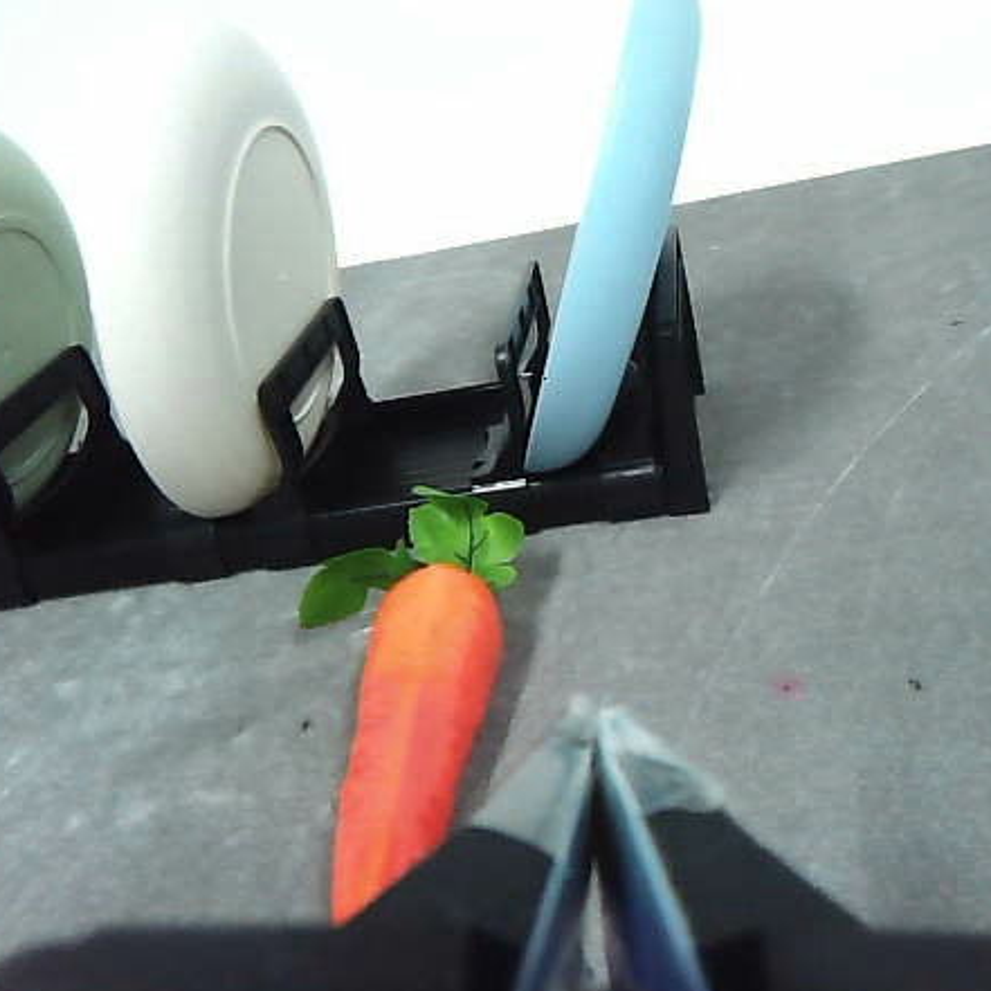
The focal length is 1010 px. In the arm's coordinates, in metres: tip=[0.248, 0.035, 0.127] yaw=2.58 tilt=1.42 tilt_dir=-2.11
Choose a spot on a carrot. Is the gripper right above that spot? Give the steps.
Carrot: at (437, 639)
Going straight down, the gripper lands: below the image
Gap right in the image ≈ -0.064 m
Gap up in the image ≈ 0.150 m
Image right, in the arm's axes = (cos(yaw), sin(yaw)) = (cos(2.58), sin(2.58)) = (-0.846, 0.533)
Image up, in the arm's axes = (-sin(yaw), cos(yaw)) = (-0.533, -0.846)
Move = gap right × image right + gap up × image up = -0.064 × (-0.846, 0.533) + 0.150 × (-0.533, -0.846) = (-0.026, -0.161) m
Target = tip + move = (0.248, 0.035) + (-0.026, -0.161) = (0.222, -0.126) m
Distance to move = √((-0.026)² + (-0.161)²) = 0.163 m
Lined up (within 0.02 m)? 0.163 ≥ 0.02, so no
